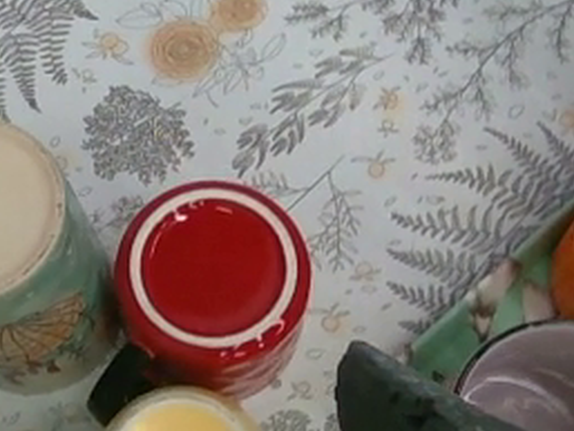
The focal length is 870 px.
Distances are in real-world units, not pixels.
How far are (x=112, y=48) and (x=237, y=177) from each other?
0.11 m

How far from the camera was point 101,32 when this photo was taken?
0.50 m

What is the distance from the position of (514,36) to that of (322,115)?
4.62 inches

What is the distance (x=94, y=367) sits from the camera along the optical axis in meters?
0.42

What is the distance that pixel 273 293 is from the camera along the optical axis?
0.36 m

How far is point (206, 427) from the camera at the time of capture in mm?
322

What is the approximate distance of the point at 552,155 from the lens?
0.49 metres

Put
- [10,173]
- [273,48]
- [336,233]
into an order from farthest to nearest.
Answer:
[273,48] > [336,233] > [10,173]

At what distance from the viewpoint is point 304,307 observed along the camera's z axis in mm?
368

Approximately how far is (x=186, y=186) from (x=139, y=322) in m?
0.06

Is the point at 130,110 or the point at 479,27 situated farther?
the point at 479,27

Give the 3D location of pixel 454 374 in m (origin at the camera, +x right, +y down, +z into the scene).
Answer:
(0.078, 0.077, 0.438)

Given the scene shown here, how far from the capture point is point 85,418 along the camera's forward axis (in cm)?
41.9

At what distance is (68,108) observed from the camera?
0.48m

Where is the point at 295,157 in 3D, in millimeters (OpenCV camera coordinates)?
(3, -31, 479)

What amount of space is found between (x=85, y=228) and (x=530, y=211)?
24.2 centimetres

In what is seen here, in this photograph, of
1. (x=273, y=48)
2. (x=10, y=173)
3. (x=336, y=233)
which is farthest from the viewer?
(x=273, y=48)

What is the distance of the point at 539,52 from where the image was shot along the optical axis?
514mm

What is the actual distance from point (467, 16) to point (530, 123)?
0.07m

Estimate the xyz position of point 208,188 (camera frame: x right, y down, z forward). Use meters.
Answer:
(-0.034, -0.011, 0.376)

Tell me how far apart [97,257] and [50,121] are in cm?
13.9

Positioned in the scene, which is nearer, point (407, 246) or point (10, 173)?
point (10, 173)

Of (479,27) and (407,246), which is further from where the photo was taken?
(479,27)
